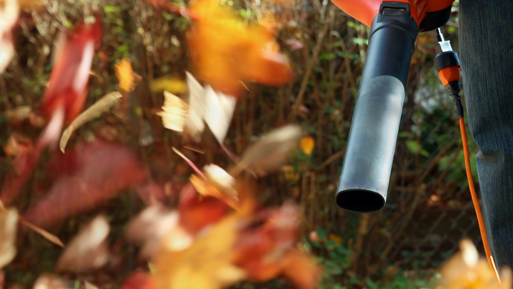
What is the true 3D distance from the blurred flying leaf @ (68, 78) to the orange extension cord @ (476, 199)?
117cm

Pick the nearer of the blurred flying leaf @ (68, 78) and the orange extension cord @ (476, 199).
the blurred flying leaf

